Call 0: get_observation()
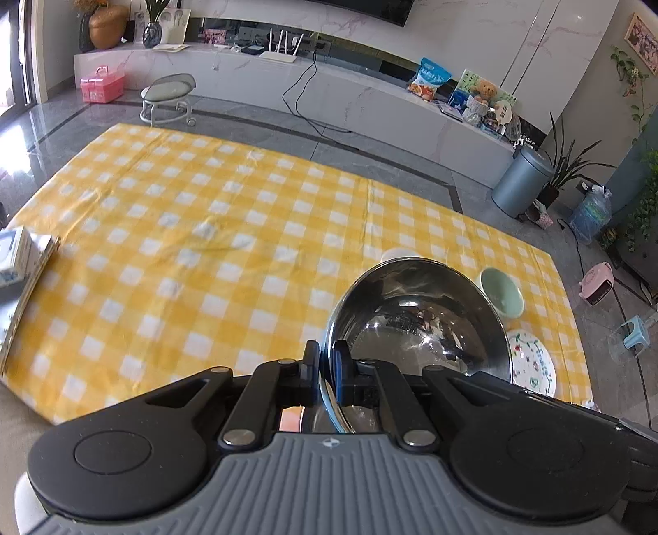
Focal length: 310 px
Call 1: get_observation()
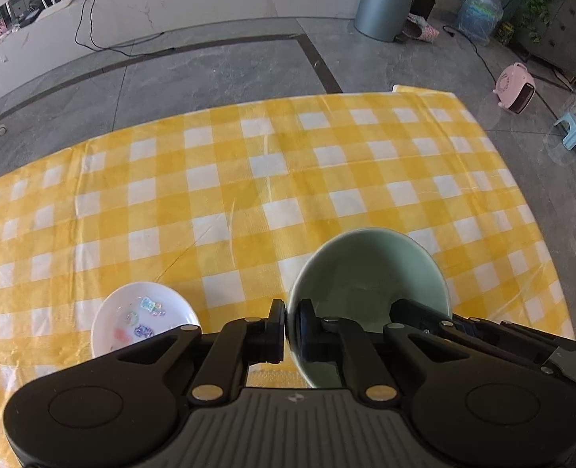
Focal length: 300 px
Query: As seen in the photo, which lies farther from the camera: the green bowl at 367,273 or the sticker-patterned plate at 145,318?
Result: the sticker-patterned plate
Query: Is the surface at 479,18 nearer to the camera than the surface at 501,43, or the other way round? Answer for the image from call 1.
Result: the surface at 479,18
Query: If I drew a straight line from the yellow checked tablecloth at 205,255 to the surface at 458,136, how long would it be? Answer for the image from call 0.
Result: 1676 millimetres
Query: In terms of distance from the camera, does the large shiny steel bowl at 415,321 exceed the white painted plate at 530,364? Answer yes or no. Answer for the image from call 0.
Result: no
